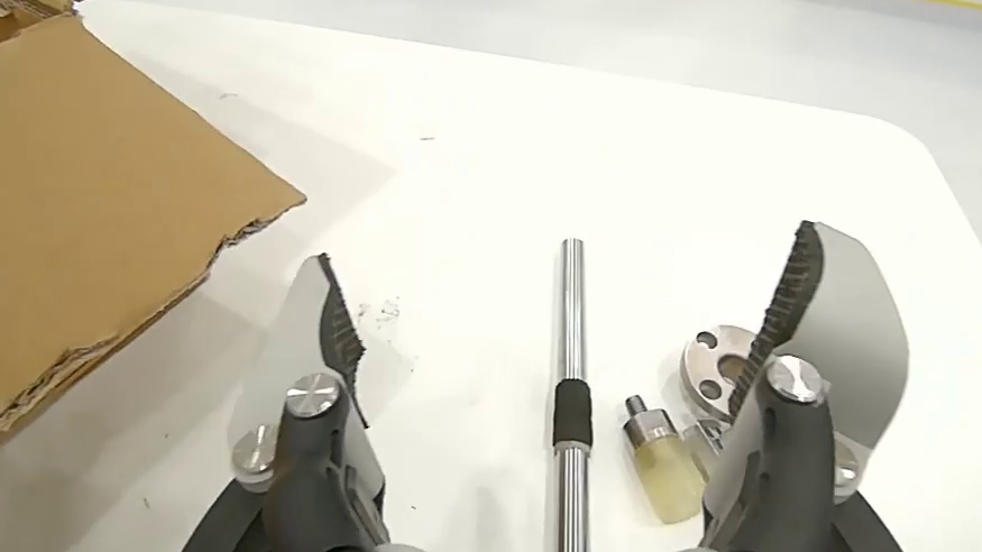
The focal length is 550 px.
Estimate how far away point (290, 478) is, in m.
0.08
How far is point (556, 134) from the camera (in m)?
0.44
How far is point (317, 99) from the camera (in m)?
0.45
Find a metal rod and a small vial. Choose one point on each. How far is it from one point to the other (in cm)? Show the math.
Metal rod: at (575, 330), depth ≈ 31.2 cm
Small vial: at (658, 460), depth ≈ 25.1 cm
Gap across the image ≈ 6.3 cm
Depth gap = 31.2 - 25.1 = 6.1 cm
Distance = √(gap across the image² + depth gap²) = √(6.3² + 6.1²) = 8.8 cm
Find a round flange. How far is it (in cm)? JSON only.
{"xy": [710, 359], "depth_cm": 28.5}
